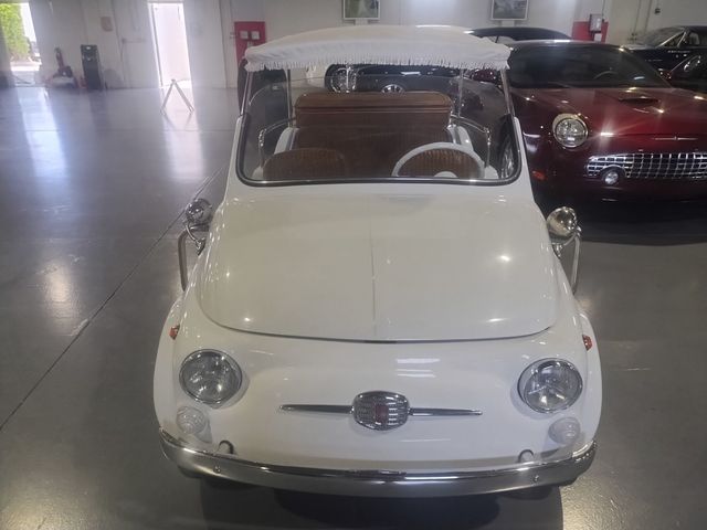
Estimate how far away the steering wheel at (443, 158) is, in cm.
223.0
